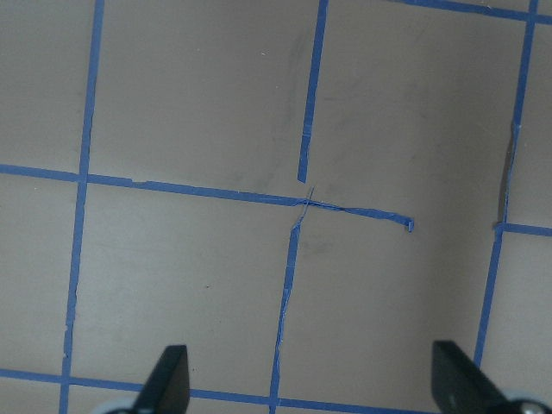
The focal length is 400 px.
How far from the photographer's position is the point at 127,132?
0.449m

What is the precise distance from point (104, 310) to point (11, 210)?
0.155m

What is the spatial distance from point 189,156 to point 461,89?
1.047 ft

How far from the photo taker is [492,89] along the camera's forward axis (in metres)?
0.456

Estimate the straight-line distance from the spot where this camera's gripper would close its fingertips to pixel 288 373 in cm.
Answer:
34.7

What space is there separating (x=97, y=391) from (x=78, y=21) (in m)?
0.422

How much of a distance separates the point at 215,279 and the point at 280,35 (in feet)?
0.935

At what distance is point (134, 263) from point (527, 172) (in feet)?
1.534

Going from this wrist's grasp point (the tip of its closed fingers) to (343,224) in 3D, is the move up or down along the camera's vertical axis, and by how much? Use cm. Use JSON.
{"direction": "up", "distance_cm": 3.9}

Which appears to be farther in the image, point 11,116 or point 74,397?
point 74,397

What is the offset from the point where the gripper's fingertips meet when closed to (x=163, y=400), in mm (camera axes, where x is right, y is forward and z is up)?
(-45, -46, 3)

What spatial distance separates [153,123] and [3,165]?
175 millimetres

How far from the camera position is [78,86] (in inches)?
17.42

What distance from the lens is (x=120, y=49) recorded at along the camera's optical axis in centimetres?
44.1

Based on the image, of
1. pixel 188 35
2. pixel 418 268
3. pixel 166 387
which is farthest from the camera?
pixel 418 268

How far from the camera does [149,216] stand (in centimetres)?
45.7

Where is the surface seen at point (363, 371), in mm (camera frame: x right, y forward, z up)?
(104, 480, -195)

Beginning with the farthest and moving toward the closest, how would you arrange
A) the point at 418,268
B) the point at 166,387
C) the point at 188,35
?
the point at 418,268 → the point at 188,35 → the point at 166,387

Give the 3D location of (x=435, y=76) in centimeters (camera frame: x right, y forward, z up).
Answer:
(17.9, 45.3, 15.0)

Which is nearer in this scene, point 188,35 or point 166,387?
point 166,387

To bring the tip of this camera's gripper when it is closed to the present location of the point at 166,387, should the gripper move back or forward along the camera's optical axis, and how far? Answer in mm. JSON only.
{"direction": "back", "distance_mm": 43}

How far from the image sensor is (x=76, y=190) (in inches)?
17.80

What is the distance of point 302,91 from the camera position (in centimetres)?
45.0

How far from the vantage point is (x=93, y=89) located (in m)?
0.443

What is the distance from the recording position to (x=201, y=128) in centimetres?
45.1

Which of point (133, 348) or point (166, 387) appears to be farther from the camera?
point (133, 348)

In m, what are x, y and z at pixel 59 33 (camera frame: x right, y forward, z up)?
(-0.238, 0.437, 0.193)
